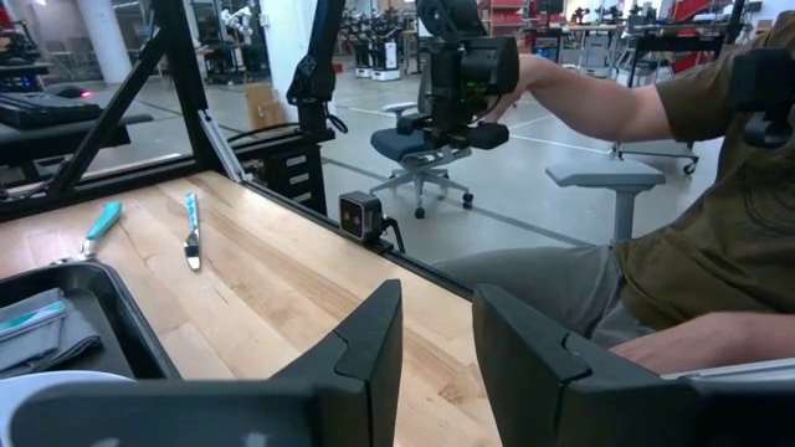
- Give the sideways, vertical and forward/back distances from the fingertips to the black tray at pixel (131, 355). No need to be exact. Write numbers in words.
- Left twenty-two centimetres, then down fourteen centimetres, then forward sixteen centimetres
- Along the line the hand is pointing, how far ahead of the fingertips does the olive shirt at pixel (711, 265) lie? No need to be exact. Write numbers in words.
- Twenty-seven centimetres
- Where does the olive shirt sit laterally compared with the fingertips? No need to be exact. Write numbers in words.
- Right thirty-one centimetres
